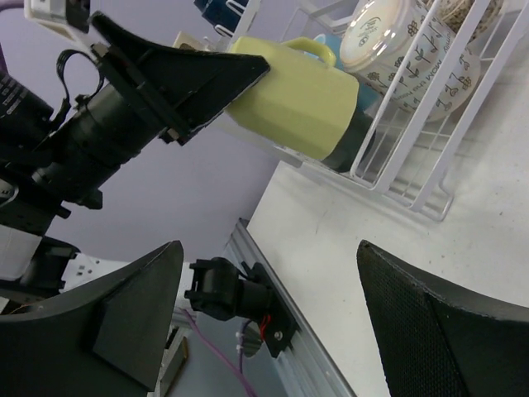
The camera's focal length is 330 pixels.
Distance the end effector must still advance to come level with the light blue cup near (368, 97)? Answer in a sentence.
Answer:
For the fingertips to be even with the light blue cup near (368, 97), the arm must advance 12.5 inches.
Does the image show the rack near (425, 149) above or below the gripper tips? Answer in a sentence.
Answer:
The rack near (425, 149) appears above the gripper tips in the image.
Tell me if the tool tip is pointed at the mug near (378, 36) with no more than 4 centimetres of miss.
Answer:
No
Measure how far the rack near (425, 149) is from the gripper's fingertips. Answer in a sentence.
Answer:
From the end effector fingertips to the rack near (425, 149) it is 13.3 inches.
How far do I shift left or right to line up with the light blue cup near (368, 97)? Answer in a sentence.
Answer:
The left/right gap between the gripper fingers and the light blue cup near (368, 97) measures 5.3 inches to the right.
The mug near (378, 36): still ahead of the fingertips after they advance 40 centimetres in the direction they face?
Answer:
No
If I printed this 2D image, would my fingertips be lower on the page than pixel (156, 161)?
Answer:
Yes.
